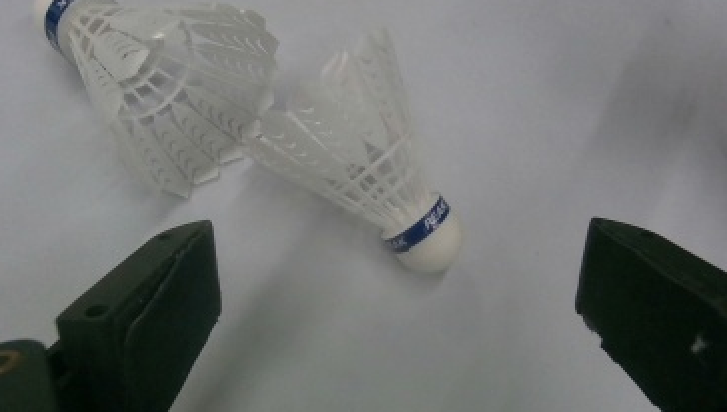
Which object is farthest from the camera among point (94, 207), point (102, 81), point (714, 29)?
point (714, 29)

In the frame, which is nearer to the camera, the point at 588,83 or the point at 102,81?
the point at 102,81

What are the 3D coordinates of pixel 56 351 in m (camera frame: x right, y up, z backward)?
(-0.046, -0.022, -0.063)

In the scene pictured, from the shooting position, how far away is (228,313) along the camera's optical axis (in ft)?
0.462

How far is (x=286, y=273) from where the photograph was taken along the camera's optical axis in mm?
151

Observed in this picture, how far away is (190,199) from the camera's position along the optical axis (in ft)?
0.497

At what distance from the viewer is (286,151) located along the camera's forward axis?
0.128 metres

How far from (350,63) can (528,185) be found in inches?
4.50

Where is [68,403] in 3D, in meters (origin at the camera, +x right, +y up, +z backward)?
(-0.042, -0.028, -0.060)

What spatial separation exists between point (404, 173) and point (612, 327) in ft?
0.254

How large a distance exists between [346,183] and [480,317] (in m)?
0.077

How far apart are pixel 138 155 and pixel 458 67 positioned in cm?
15.4

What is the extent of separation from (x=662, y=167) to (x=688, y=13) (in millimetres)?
134

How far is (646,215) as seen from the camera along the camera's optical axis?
0.212m

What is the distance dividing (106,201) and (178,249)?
80 mm

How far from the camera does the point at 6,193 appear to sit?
0.135 meters

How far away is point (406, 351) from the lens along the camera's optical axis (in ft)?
0.503

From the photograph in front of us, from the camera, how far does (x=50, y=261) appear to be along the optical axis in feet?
0.430

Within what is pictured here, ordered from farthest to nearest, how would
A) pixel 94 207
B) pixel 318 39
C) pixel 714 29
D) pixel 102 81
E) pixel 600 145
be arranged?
pixel 714 29 > pixel 600 145 > pixel 318 39 > pixel 94 207 > pixel 102 81

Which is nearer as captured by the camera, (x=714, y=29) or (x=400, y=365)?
(x=400, y=365)

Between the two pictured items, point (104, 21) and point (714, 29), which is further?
point (714, 29)

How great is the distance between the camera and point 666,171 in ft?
0.745

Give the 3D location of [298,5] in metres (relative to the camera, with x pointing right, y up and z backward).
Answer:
(-0.030, 0.092, -0.200)
